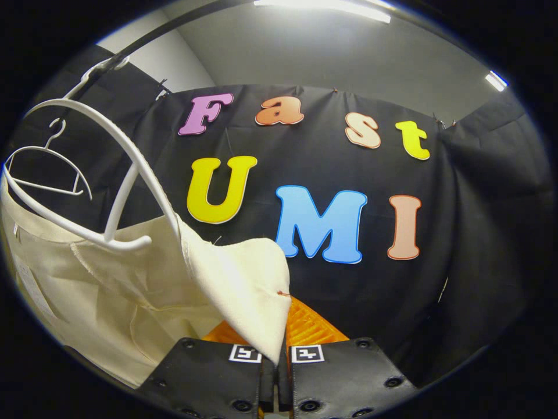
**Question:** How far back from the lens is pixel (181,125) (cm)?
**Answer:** 77.3cm.

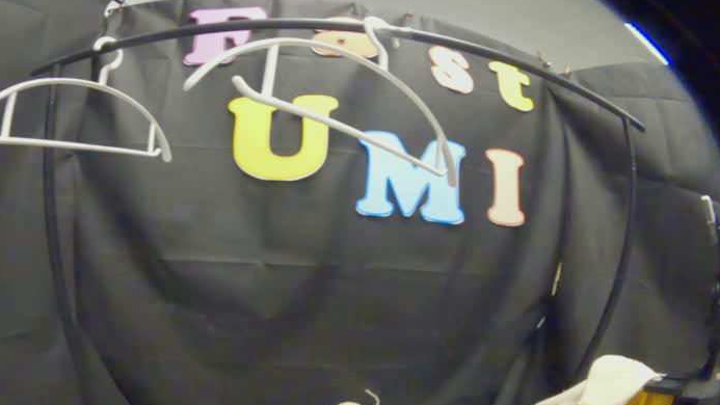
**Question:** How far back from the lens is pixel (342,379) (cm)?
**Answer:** 96.8cm.

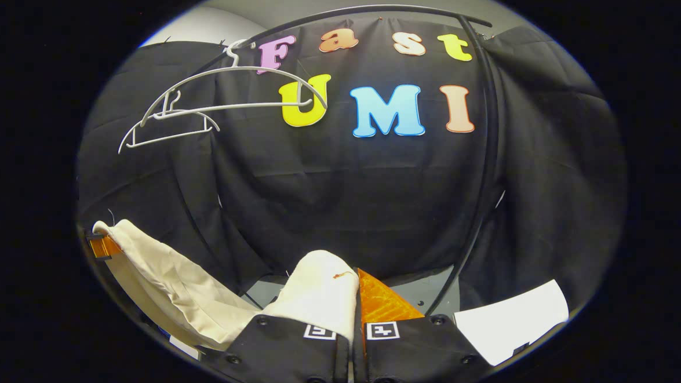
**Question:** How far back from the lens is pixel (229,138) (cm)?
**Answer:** 94.5cm.

